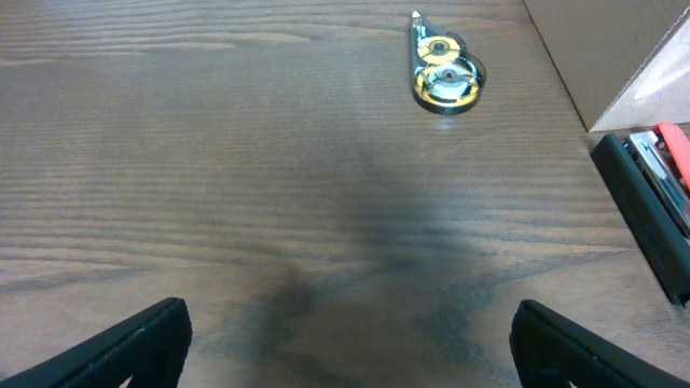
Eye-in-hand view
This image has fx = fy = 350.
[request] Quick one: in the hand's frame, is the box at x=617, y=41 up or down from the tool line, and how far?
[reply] up 6.4cm
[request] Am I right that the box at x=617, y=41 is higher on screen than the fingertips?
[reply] yes
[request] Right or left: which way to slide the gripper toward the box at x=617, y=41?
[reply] right
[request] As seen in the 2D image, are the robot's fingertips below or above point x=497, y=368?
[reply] above
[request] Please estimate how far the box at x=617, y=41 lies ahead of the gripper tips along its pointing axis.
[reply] 13.5cm
